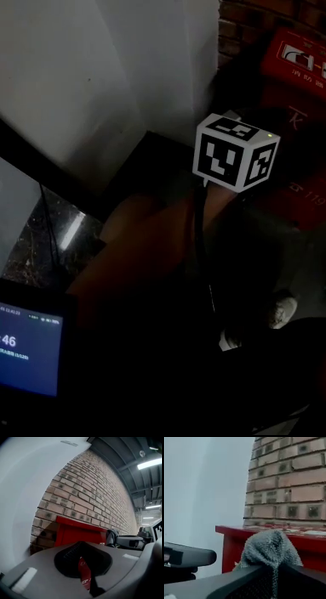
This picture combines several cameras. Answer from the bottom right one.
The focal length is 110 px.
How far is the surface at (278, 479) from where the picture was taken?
Around 39.6 cm.

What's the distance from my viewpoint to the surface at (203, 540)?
Depth: 44.2 cm.

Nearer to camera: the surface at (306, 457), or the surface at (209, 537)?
The surface at (306, 457), I think.

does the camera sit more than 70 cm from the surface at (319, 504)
Nope

